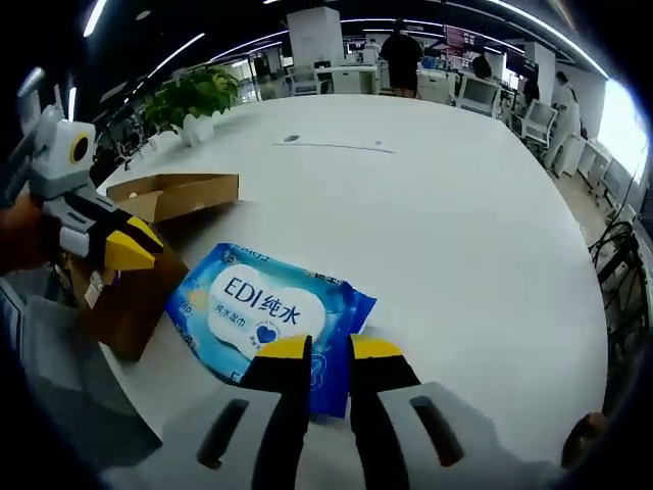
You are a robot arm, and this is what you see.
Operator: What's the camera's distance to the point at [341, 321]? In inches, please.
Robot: Looks like 6.0 inches.
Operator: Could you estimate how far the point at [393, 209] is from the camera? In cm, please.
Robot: 27.7 centimetres, roughly.
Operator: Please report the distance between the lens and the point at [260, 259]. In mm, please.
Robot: Roughly 195 millimetres from the viewpoint.
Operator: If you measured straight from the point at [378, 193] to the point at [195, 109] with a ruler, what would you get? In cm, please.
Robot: It comes to 65.8 centimetres.
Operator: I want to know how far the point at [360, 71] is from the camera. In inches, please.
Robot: It's 90.2 inches away.
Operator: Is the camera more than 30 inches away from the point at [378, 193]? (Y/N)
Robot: N
